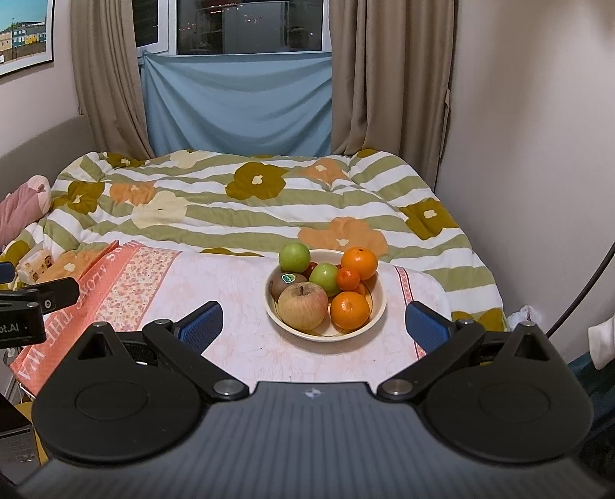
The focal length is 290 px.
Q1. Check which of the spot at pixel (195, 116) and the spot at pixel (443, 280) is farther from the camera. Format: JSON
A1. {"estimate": "spot at pixel (195, 116)"}

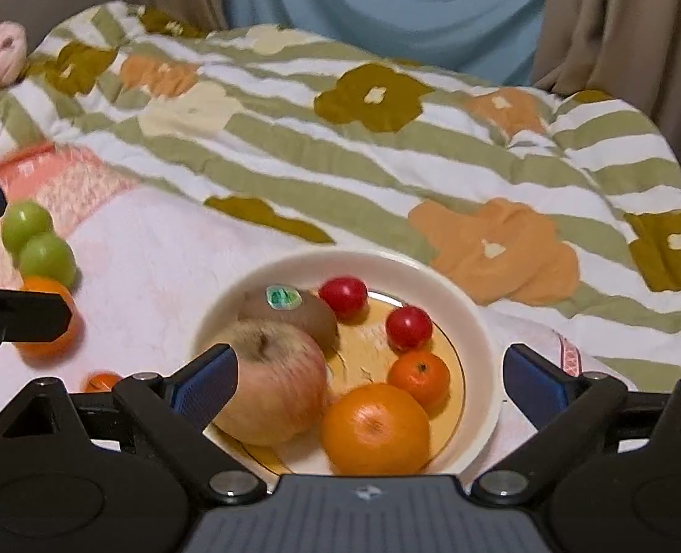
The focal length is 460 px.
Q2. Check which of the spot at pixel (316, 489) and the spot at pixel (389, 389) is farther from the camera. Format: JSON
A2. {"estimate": "spot at pixel (389, 389)"}

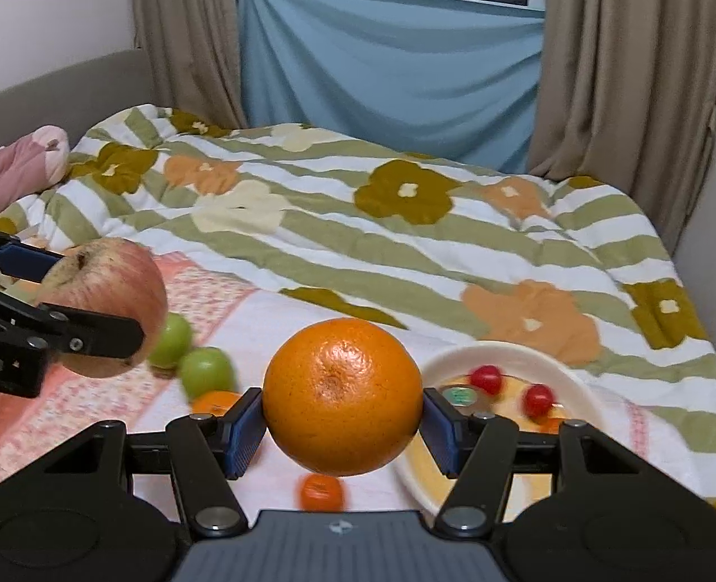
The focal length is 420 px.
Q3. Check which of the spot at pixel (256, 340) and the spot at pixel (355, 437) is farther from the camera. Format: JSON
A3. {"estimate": "spot at pixel (256, 340)"}

